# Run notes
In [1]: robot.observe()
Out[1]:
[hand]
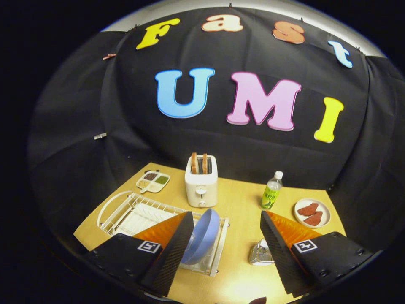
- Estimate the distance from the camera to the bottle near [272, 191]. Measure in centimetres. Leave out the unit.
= 44.0
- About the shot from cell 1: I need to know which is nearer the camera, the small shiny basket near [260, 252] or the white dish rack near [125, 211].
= small shiny basket
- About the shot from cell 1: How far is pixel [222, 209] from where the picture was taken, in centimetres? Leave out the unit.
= 51.4
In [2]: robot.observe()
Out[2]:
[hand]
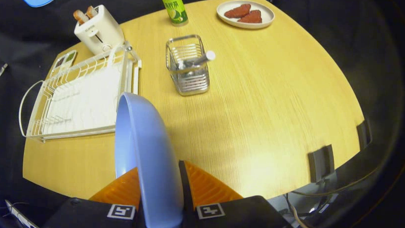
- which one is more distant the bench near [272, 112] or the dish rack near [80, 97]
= dish rack
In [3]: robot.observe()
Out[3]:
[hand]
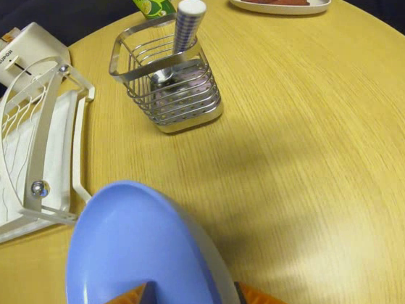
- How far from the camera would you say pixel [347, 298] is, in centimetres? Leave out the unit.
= 11.1
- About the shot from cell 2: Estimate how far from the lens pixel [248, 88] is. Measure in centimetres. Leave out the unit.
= 33.0
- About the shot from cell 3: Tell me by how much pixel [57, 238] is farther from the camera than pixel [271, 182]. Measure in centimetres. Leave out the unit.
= 3.6
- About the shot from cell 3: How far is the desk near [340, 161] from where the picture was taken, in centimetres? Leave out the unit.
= 16.9
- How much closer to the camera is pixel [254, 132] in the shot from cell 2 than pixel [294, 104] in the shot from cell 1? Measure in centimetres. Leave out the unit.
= 25.1
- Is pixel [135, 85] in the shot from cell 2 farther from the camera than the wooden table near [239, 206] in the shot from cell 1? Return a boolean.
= false
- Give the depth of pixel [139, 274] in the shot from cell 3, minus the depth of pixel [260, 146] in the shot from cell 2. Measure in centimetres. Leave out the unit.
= -13.7
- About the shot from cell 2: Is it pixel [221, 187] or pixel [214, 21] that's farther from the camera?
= pixel [214, 21]
